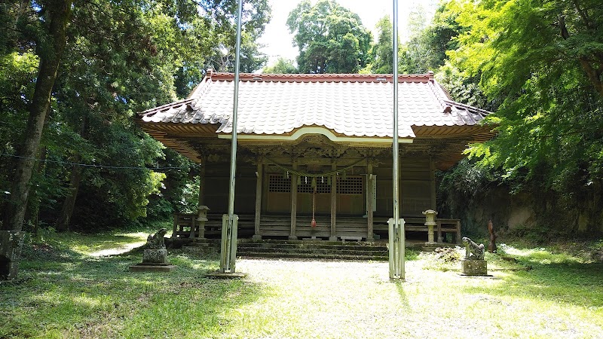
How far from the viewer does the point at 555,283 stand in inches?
269

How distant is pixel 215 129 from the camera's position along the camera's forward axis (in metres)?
11.9

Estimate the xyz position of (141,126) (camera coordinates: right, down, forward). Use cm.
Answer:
(-458, -124, 1217)

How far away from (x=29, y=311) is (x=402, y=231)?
16.4ft

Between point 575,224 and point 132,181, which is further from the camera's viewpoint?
point 132,181

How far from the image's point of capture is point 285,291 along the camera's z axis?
19.0 feet

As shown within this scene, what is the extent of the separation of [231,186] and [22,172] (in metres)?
3.53

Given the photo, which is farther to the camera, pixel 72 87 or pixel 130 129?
pixel 130 129

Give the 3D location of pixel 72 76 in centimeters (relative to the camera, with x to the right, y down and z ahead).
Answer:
(-579, -235, 1076)

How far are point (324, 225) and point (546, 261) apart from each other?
18.6 feet

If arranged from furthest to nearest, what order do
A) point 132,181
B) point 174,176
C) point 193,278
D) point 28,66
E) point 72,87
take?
point 174,176 > point 132,181 > point 72,87 > point 28,66 > point 193,278

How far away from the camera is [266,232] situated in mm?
12117

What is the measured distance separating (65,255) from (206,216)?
3774 mm

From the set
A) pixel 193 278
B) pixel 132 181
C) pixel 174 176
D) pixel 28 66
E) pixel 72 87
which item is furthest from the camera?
pixel 174 176

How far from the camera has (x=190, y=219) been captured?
12.3 m

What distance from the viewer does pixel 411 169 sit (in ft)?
44.1

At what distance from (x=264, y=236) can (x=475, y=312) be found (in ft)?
26.9

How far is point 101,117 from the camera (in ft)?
50.4

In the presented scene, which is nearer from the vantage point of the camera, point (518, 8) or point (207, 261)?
point (518, 8)

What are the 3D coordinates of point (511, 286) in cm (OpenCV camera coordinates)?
(317, 177, 642)

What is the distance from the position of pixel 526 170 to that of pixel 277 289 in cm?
1253

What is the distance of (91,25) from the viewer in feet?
32.4

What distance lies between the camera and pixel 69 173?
57.0 feet
